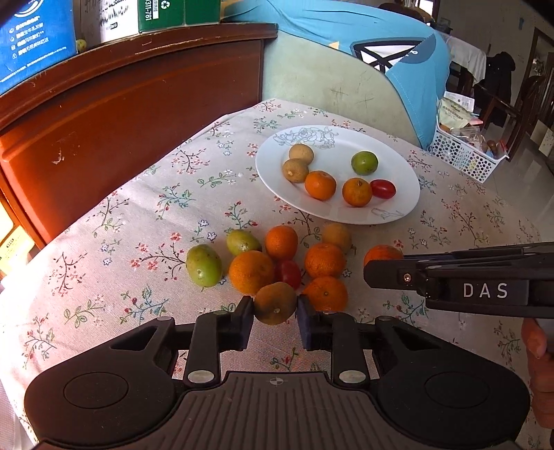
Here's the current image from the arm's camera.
Operator: Let me know whether the spot at pixel 168,265 is farther from the camera than 87 mm.
Robot: Yes.
Operator: Depth estimate for the brownish fruit at 275,303, please. [mm] No need to be exact. Digits only.
Robot: 143
Operator: Is the spot at pixel 91,419 or is the spot at pixel 439,70 the farther one from the camera?
Robot: spot at pixel 439,70
Operator: Measure the spot at pixel 325,342 to the brownish fruit at 275,303, straight line. [mm] No need to be exact. Digits only.
Robot: 49
